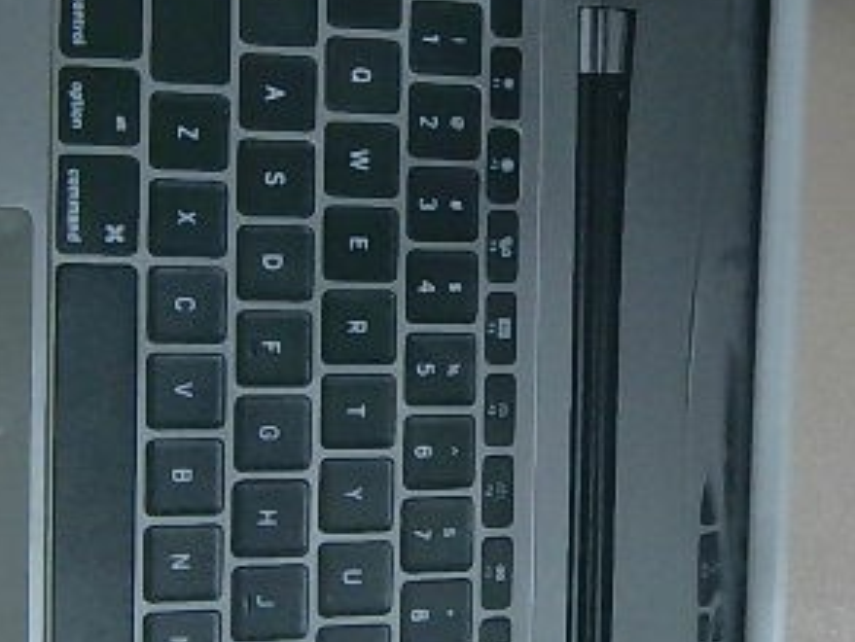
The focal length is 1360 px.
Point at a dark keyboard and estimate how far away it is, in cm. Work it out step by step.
Pixel: (296, 179)
Endpoints: (52, 433), (519, 442)
Span in pixels = sqrt((519 - 52)^2 + (442 - 433)^2) = 467 px
True span: about 10.4 cm
Depth = focal length * true span / span in pixels = 1360 * 10.4 / 467 = 30.3 cm
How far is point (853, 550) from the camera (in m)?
0.346
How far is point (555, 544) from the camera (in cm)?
32.6
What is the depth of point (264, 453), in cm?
30.9
